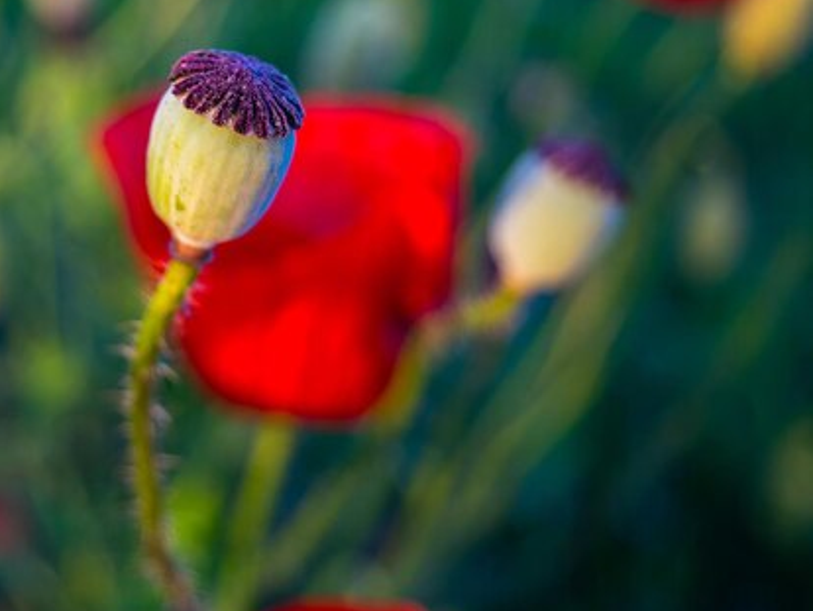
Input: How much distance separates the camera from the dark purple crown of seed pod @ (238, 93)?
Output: 18.5 centimetres.
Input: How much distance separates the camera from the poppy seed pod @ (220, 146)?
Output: 18.7 centimetres.
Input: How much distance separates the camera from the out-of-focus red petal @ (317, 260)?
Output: 23.9 centimetres.
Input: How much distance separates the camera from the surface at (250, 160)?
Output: 18.8 centimetres.
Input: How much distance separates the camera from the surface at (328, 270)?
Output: 24.0 centimetres.
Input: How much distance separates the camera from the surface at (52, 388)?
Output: 34.8 centimetres.
